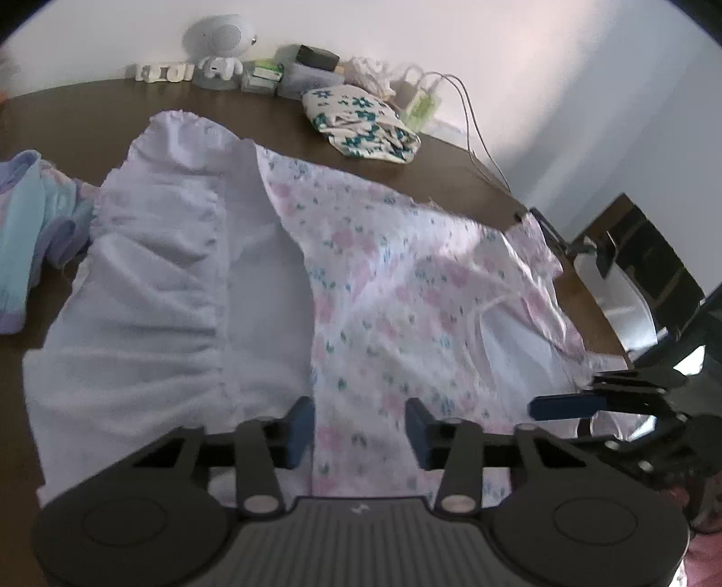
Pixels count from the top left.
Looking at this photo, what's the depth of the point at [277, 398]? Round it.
~16cm.
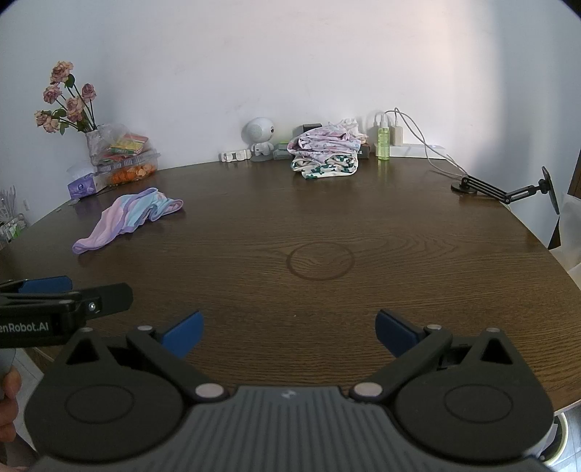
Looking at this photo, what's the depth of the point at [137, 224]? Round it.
~46cm.
